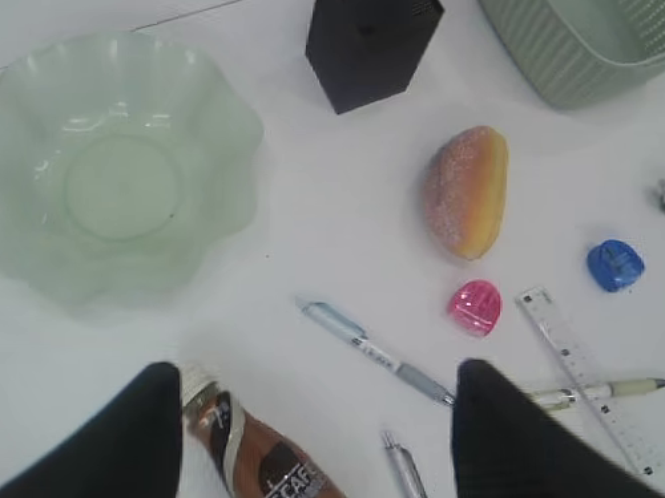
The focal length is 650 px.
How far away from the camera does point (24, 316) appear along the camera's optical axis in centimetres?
48.0

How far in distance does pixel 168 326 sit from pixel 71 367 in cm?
7.4

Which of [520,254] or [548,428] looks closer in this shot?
[548,428]

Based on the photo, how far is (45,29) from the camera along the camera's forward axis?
22.09 inches

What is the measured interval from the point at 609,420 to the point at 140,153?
42.5cm

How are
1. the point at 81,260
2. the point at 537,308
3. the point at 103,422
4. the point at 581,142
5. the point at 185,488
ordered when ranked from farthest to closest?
the point at 581,142 > the point at 537,308 > the point at 81,260 > the point at 185,488 > the point at 103,422

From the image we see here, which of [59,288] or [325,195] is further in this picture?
[325,195]

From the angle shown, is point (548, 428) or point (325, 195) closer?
point (548, 428)

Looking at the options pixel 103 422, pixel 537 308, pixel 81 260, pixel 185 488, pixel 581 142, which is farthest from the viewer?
pixel 581 142

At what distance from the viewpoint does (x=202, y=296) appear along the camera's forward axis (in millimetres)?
505

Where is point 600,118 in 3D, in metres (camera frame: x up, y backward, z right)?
(0.121, -0.620, 0.248)

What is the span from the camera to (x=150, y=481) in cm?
10.0

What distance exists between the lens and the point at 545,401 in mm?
512

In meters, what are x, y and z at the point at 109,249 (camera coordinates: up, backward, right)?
(0.000, -0.505, -0.174)

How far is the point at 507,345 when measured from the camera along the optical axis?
0.531m

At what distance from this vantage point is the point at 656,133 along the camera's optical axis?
2.046 ft

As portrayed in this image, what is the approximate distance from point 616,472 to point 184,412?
0.390m

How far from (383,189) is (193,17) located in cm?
23.4

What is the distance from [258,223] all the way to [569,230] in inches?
10.57

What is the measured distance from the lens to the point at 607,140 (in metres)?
0.613

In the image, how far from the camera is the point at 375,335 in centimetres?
51.6

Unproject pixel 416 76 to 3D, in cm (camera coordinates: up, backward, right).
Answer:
(16.0, -60.5, 7.8)

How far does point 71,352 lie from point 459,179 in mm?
318
